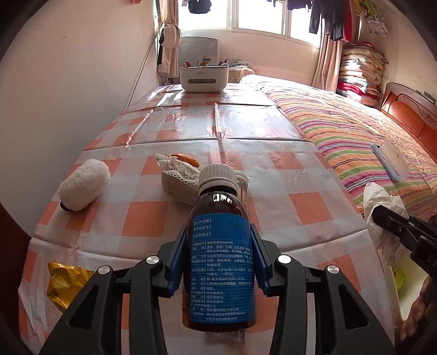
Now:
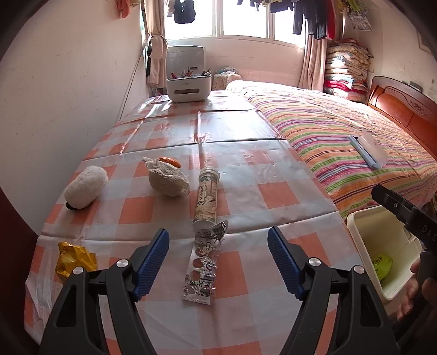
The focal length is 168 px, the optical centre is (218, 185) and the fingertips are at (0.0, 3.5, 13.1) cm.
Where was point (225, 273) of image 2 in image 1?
[257, 304]
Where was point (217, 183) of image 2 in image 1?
[246, 191]
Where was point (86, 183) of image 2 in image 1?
[84, 182]
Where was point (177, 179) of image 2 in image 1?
[200, 185]
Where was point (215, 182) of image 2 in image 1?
[244, 190]
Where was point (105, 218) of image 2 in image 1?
[106, 226]
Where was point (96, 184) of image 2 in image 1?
[95, 183]
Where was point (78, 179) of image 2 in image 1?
[75, 175]
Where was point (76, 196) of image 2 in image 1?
[71, 197]
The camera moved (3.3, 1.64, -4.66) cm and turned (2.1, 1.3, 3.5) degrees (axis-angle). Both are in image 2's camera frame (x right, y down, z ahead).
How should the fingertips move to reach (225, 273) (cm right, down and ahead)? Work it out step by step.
Match in image 1: (257, 304)
Lens distortion: too large to triangulate
Estimated depth ≈ 16.9 cm
Right of the camera ≈ 0.7 cm
Down from the camera ≈ 9.8 cm
From the fingertips = (right, down, depth) - fingertips = (0.7, 9.8, 16.9) - (0.0, 3.5, 13.1) = (0.7, 6.3, 3.8) cm
Between the fingers? no
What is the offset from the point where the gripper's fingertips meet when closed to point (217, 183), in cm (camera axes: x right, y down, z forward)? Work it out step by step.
Match in image 1: (246, 191)
Lens distortion: small
Corrected for the turn = (246, 191) rotated by (-2.1, -1.3, -3.5) degrees = (243, 196)
Shift in x = 243 - 217 = 26 px
Pixels from centre = 243 - 218 = 25 px
Depth = (focal length × move right - pixels from centre × move ahead) / shift = (168 × 3.3 - 25 × (-4.66)) / 26 = (554.4 - (-116.5)) / 26 = 670.9 / 26 = 25.8 cm
Right of the camera = (x - centre x) × depth / focal length = (217 - 218) × 25.8 / 168 = -0.2 cm
Down from the camera = (y - centre y) × depth / focal length = (183 - 185) × 25.8 / 168 = -0.3 cm
From the fingertips = (right, down, depth) - fingertips = (-0.2, -0.3, 25.8) - (0.0, 3.5, 13.1) = (-0.2, -3.8, 12.7) cm
Between the fingers? no
